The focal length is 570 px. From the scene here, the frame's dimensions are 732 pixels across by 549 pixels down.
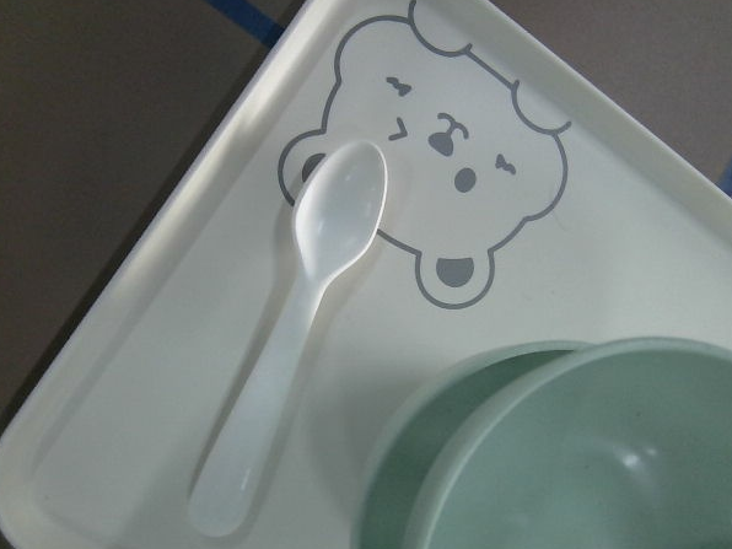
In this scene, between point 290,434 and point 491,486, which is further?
point 290,434

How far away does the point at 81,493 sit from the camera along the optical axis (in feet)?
0.681

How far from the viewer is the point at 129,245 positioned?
0.213 metres

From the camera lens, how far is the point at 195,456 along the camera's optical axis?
0.217 m

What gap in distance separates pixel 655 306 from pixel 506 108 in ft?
0.368

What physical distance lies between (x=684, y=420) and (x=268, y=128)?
0.594ft

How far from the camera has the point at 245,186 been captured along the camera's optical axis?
22.1 centimetres

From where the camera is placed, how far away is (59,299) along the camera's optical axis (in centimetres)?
20.9

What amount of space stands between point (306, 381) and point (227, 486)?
0.049m

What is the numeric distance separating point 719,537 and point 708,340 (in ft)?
0.329

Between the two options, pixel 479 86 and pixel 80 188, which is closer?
pixel 80 188

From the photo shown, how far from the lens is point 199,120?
21.9cm

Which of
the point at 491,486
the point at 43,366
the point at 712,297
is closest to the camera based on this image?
the point at 491,486

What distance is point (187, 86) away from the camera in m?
0.218

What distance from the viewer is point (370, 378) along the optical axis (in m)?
0.231

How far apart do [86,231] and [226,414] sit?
0.086 m

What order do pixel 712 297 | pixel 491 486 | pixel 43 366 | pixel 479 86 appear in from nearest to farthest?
pixel 491 486
pixel 43 366
pixel 479 86
pixel 712 297

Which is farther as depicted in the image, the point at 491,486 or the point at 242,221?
the point at 242,221

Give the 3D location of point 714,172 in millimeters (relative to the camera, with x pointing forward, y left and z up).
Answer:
(267, -161, 47)

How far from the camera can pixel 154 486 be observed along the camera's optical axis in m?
0.213

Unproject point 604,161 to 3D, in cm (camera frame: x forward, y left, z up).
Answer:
(25.4, -10.5, 5.0)

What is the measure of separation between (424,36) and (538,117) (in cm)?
6.0

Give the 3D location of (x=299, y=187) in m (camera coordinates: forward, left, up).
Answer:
(0.225, 0.026, 0.034)
